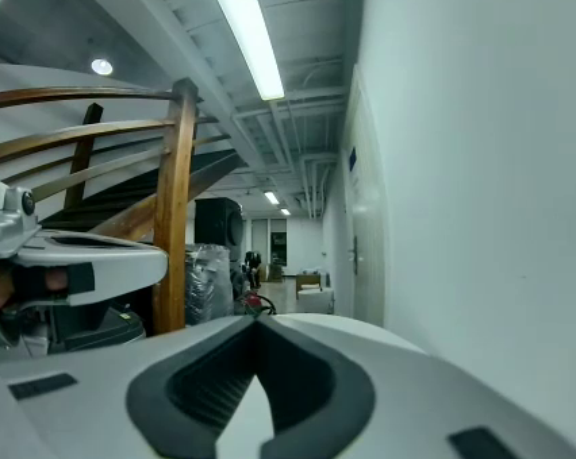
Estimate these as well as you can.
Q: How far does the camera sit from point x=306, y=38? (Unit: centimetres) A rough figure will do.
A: about 88 cm
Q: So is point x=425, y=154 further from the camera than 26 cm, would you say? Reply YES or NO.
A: YES
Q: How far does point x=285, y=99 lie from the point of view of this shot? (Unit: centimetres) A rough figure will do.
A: about 126 cm
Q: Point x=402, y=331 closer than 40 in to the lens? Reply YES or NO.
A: YES
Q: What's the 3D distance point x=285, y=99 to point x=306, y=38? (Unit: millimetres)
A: about 434 mm
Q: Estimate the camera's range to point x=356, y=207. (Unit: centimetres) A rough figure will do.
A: about 132 cm
